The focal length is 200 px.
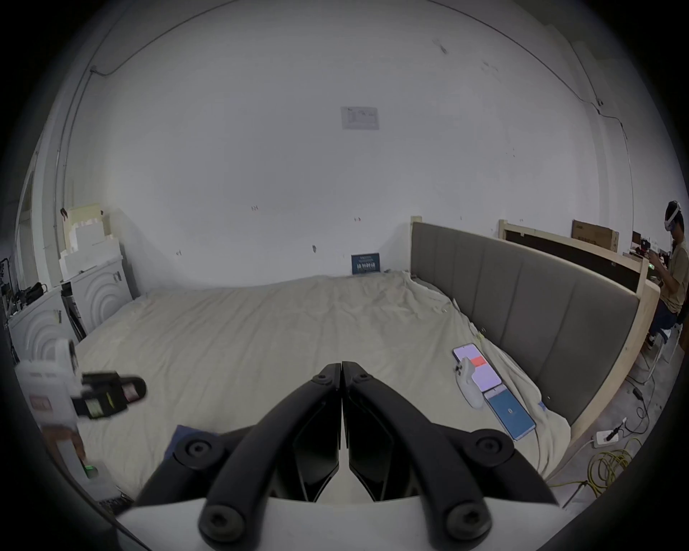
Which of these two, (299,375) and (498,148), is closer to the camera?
(299,375)

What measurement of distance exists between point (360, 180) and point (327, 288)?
66.3 centimetres

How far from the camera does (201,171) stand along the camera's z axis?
3.209 feet

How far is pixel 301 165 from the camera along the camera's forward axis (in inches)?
41.78

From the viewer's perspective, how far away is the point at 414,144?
1067 millimetres

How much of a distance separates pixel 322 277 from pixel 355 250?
263 millimetres

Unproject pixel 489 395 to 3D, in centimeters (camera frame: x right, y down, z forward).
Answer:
(34.1, 28.2, 34.6)

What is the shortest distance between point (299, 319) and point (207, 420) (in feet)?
1.636

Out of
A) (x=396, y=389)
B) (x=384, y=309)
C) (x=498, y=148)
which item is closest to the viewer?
(x=396, y=389)

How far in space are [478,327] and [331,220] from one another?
3.126 feet

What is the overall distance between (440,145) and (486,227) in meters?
0.701

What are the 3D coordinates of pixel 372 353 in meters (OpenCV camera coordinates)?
(0.079, 0.224, 0.561)

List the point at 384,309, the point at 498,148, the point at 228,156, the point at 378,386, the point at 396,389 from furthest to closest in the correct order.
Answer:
the point at 498,148, the point at 228,156, the point at 384,309, the point at 396,389, the point at 378,386

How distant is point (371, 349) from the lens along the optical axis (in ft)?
1.894

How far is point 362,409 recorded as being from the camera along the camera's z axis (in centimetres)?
7.2

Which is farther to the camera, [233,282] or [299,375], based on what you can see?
[233,282]

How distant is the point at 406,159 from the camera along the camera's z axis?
1097mm

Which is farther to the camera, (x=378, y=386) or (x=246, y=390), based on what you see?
(x=246, y=390)

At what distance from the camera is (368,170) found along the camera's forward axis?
3.631 ft

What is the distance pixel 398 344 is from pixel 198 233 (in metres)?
1.336

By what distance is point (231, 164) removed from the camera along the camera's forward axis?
99.9 centimetres

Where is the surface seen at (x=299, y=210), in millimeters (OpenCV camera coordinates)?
(-269, -388, 1146)

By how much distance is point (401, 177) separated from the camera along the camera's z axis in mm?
1134
